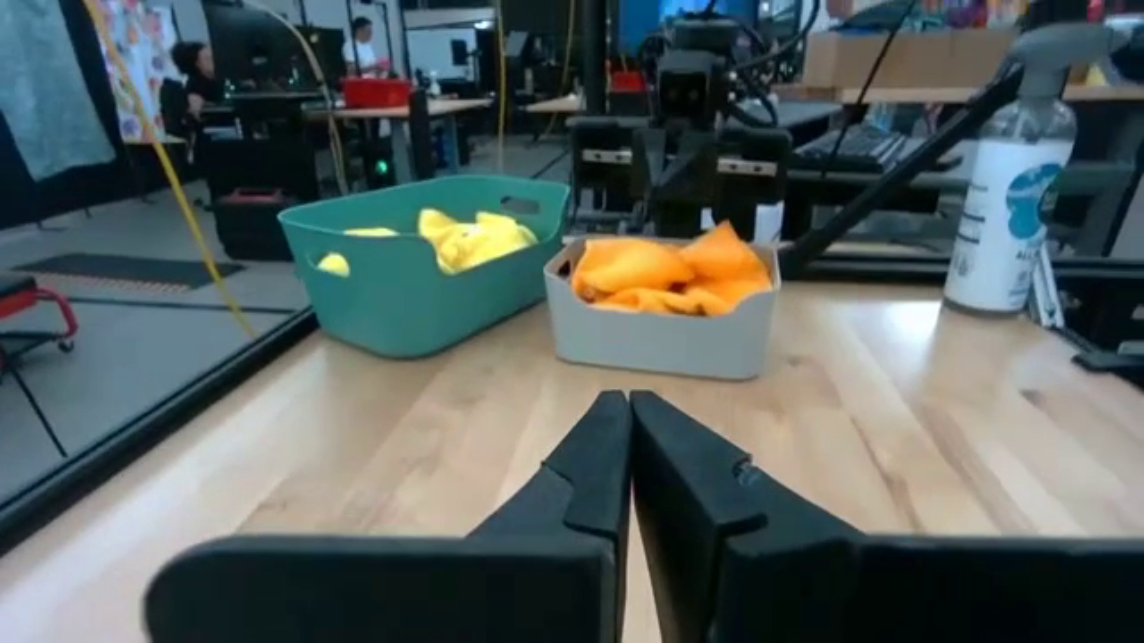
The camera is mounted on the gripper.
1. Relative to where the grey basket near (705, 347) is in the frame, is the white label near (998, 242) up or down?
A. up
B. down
A.
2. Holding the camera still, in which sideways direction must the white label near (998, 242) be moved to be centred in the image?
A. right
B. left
B.
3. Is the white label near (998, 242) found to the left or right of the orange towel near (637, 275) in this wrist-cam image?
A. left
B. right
B.
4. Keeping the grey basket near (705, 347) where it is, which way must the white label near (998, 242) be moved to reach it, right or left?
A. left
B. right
A.
